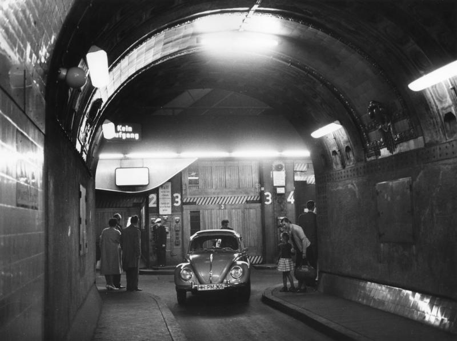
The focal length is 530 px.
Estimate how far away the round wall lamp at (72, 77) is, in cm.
563.7
